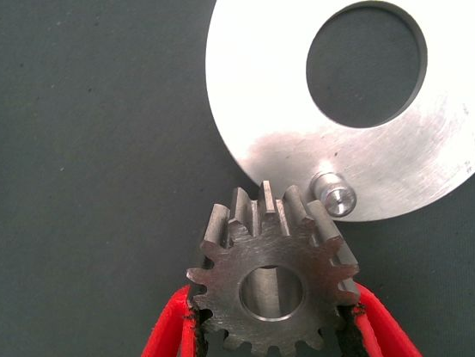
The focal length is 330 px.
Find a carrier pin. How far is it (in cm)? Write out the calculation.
Location: (332, 193)
Opposite edges: (317, 175), (350, 212)
Size in pixels = √((350 − 317)² + (212 − 175)²) = 50 px
True size ≈ 2.3 cm
Depth = focal length × true size / size in pixels = 330 × 2.3 / 50 = 15.2 cm
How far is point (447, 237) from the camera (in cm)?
16.2
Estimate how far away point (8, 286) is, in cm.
19.2
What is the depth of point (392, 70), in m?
0.143
